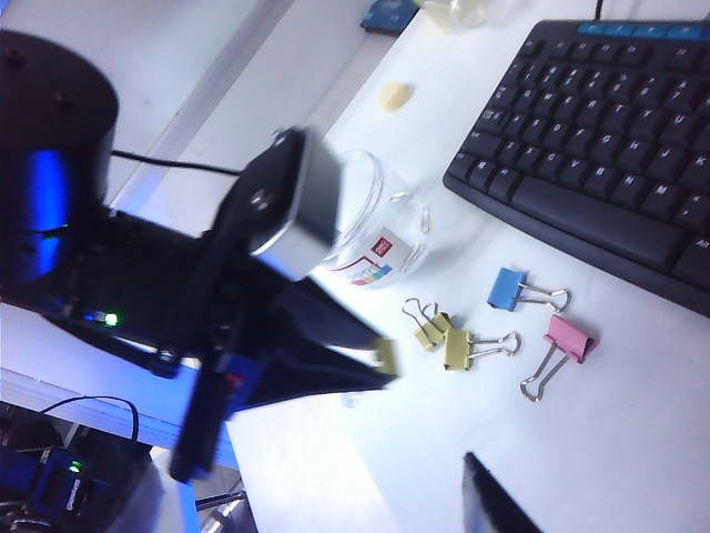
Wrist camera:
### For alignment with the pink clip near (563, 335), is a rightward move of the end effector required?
Yep

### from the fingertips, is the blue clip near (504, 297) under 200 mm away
Nope

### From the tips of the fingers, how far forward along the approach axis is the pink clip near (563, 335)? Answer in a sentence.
Measured along the approach axis, the fingertips are short of the pink clip near (563, 335) by 159 mm.

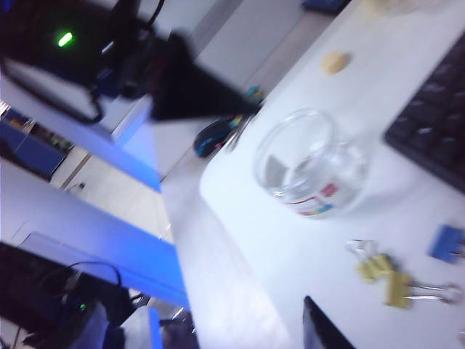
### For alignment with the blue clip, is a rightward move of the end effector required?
Yep

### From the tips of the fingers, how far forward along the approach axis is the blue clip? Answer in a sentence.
Measured along the approach axis, the fingertips are short of the blue clip by 120 mm.

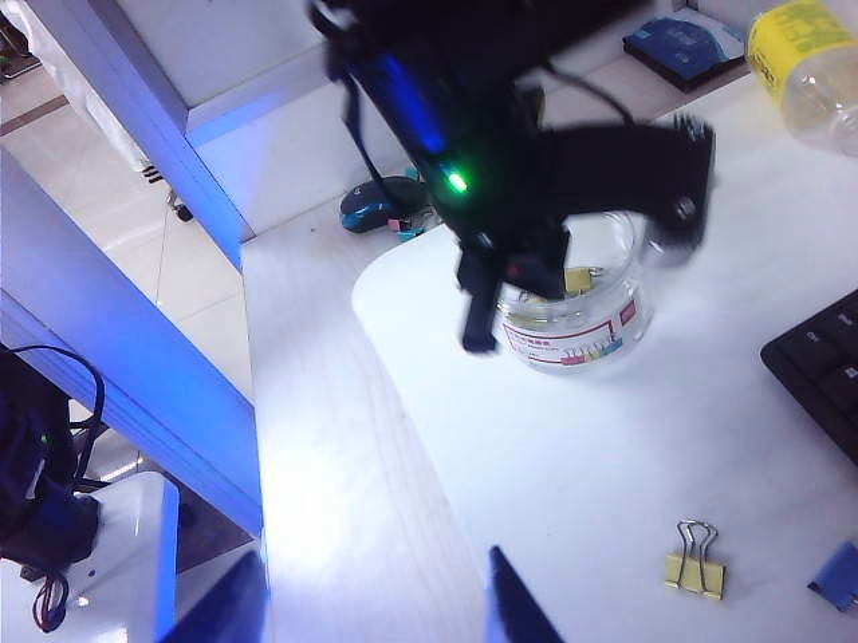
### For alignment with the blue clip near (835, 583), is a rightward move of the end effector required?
Yep

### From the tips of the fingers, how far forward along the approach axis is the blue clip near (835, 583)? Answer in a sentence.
Measured along the approach axis, the fingertips are short of the blue clip near (835, 583) by 108 mm.

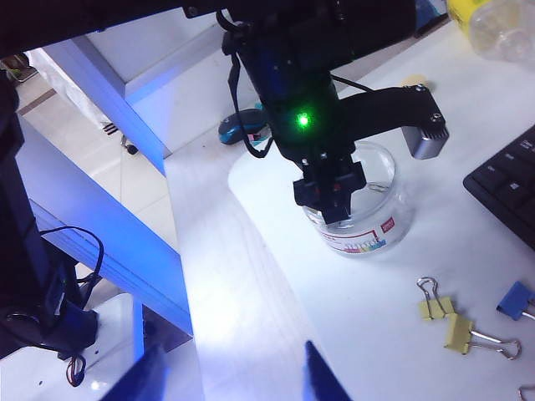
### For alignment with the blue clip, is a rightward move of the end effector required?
Yep

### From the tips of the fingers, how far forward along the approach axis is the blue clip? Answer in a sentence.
Measured along the approach axis, the fingertips are short of the blue clip by 149 mm.

